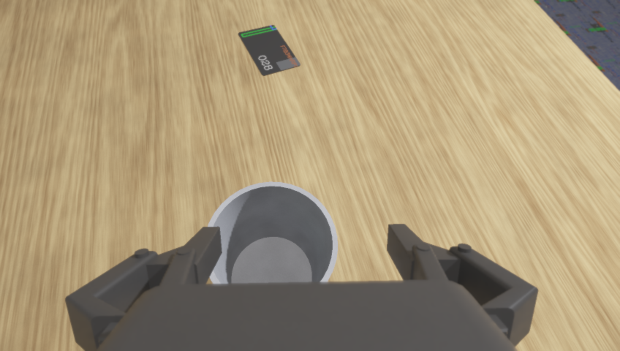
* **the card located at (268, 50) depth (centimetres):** 40.3
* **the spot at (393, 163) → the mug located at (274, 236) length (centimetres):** 15.5
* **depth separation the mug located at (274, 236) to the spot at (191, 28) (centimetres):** 12.7
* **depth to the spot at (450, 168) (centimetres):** 34.5
